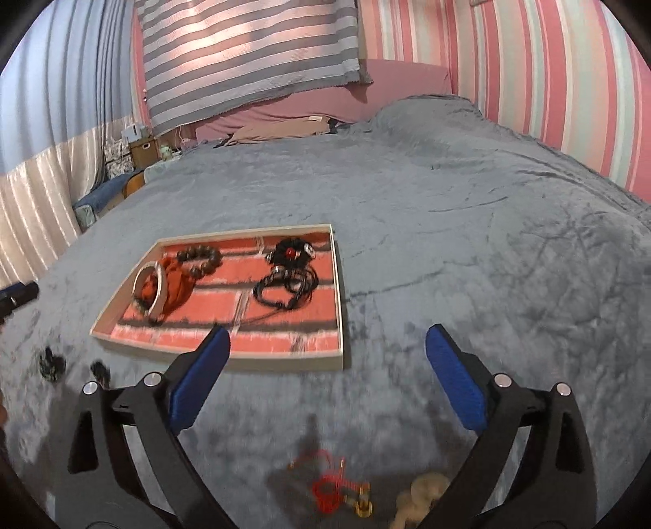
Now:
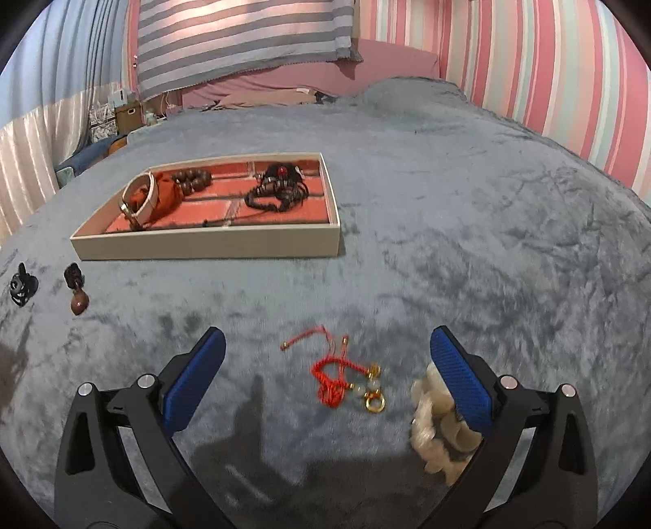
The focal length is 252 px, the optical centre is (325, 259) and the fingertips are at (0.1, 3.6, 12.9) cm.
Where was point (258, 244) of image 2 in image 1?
[266, 366]
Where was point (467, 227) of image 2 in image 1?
[481, 314]
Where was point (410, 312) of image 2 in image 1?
[406, 434]
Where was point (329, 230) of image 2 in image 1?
[334, 356]
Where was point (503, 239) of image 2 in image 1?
[517, 324]
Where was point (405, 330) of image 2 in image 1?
[399, 452]
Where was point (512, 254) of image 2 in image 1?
[525, 344]
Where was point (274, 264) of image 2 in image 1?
[282, 380]
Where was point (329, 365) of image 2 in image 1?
[328, 483]
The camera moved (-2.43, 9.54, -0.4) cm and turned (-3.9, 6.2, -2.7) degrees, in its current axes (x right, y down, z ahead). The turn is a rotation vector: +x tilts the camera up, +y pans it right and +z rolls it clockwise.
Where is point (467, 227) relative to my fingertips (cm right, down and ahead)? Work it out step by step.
Same point in image 1: (481, 314)
Lens distortion: too large to triangulate
Estimated depth ≈ 28.0 cm
Right of the camera ≈ 17.8 cm
Down from the camera ≈ -4.0 cm
From the fingertips = (right, down, depth) - fingertips = (17.8, -4.0, 28.0) - (0.1, 3.6, 12.9) = (17.7, -7.6, 15.1) cm
Between the fingers? no
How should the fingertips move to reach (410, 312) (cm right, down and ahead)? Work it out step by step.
Same point in image 1: (406, 434)
Lens distortion: too large to triangulate
Estimated depth ≈ 18.8 cm
Right of the camera ≈ 6.7 cm
Down from the camera ≈ 4.2 cm
From the fingertips = (right, down, depth) - fingertips = (6.7, 4.2, 18.8) - (0.1, 3.6, 12.9) = (6.6, 0.6, 5.9) cm
Between the fingers? no
